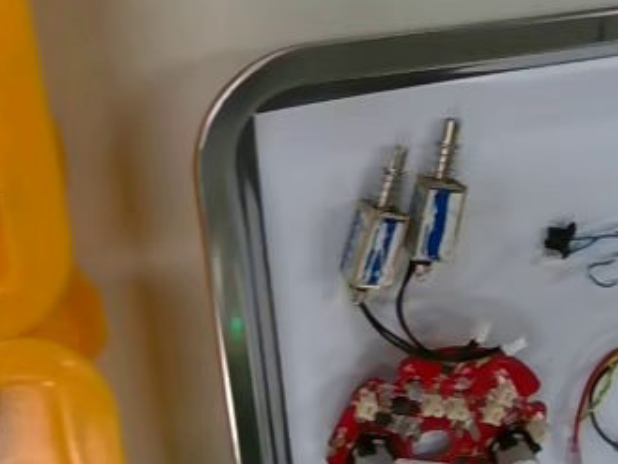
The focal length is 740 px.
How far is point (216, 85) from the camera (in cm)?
25.4
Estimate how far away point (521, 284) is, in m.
0.301
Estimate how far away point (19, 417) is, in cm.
28.0
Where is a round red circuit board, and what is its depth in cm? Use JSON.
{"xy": [425, 419], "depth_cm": 30.4}
